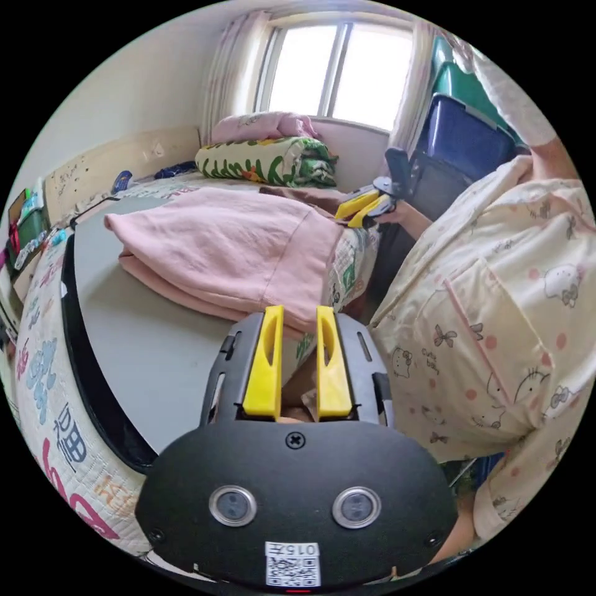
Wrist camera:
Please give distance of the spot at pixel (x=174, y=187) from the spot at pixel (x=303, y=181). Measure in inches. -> 33.1 inches
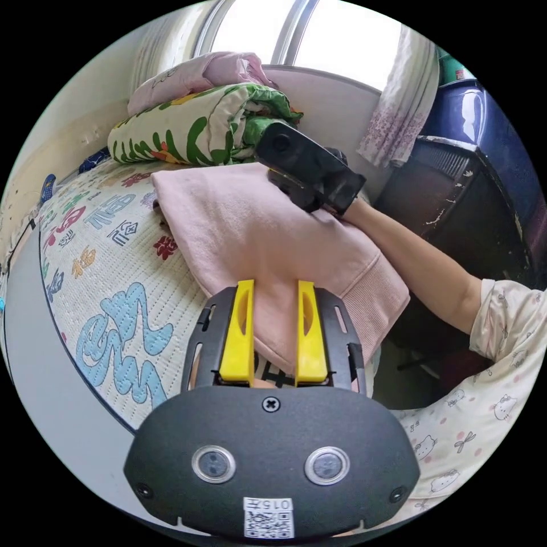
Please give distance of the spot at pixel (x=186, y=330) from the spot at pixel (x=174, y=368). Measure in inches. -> 1.9 inches
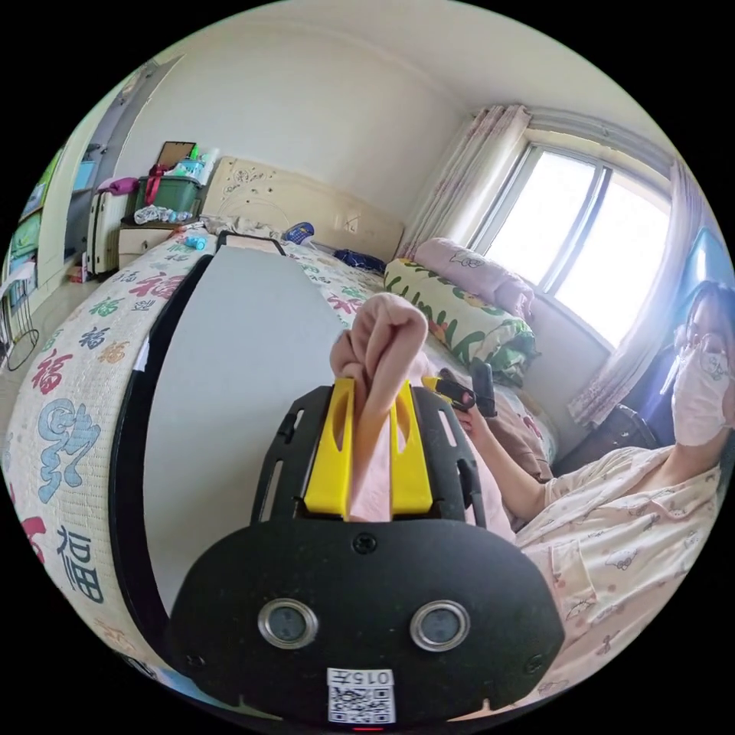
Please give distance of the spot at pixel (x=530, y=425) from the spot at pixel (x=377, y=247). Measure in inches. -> 89.2 inches
